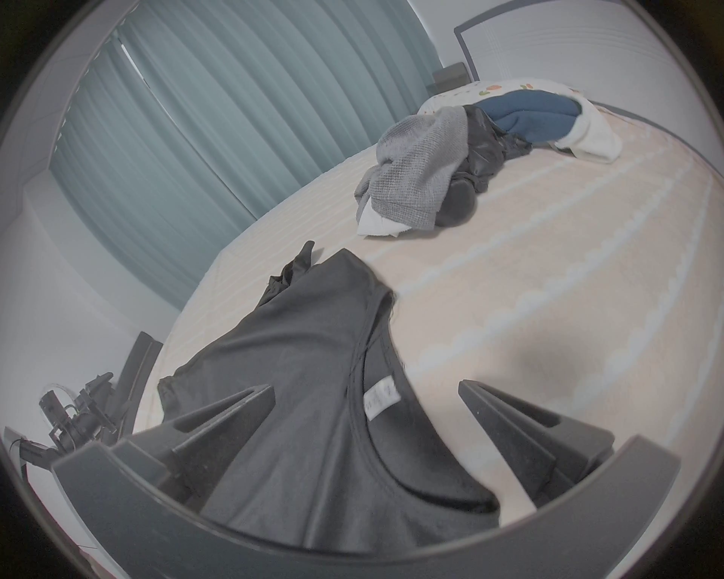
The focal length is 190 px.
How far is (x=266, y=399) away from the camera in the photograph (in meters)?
0.079

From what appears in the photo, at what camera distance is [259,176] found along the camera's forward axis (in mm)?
1126

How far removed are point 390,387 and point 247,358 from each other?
20.4 cm

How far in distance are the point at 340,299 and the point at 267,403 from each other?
0.140 meters

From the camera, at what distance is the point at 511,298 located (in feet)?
0.438

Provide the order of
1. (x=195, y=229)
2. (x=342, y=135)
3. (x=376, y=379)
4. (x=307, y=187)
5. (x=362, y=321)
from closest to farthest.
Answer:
1. (x=376, y=379)
2. (x=362, y=321)
3. (x=307, y=187)
4. (x=342, y=135)
5. (x=195, y=229)

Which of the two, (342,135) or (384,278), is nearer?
(384,278)

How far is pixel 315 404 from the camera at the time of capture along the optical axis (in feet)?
0.505

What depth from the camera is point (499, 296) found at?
140 mm

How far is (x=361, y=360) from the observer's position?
0.522 feet

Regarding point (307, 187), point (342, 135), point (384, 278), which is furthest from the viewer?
point (342, 135)

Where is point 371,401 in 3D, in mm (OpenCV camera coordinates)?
(7, 85, 137)

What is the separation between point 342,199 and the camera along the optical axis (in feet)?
1.547

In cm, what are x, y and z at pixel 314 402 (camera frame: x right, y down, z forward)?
(-4.2, 10.0, 15.6)

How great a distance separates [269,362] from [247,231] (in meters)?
1.096

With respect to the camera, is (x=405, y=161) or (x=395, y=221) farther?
(x=395, y=221)

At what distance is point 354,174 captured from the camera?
59.9 cm

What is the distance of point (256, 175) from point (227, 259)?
0.700 metres

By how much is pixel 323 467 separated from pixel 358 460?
0.100ft

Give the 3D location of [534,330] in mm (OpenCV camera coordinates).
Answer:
(125, 30, 110)

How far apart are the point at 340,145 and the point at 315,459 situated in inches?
56.25

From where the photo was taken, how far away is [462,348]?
5.23 inches

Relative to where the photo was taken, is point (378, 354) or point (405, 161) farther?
point (405, 161)
